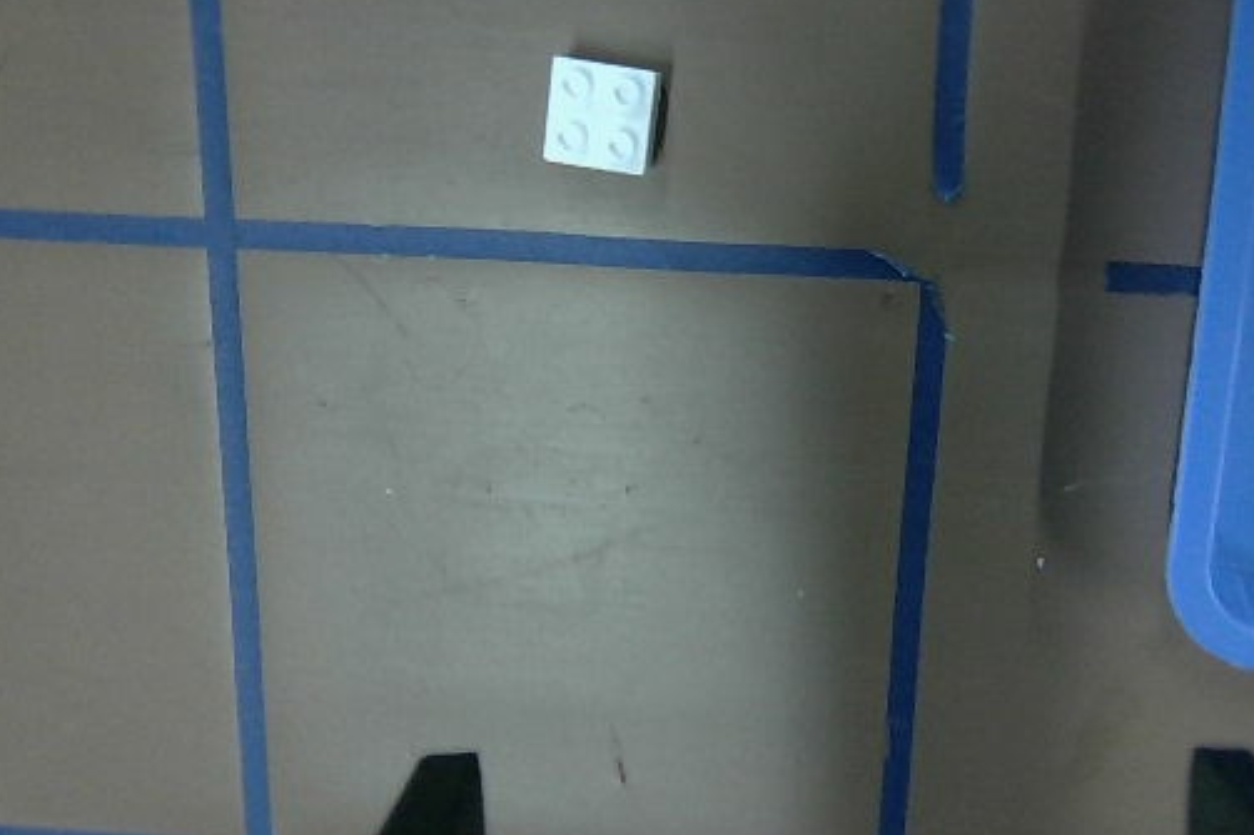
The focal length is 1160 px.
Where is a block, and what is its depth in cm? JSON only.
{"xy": [604, 105], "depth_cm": 36.3}
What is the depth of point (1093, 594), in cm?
41.3
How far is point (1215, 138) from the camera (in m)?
0.374
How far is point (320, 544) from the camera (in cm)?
41.9
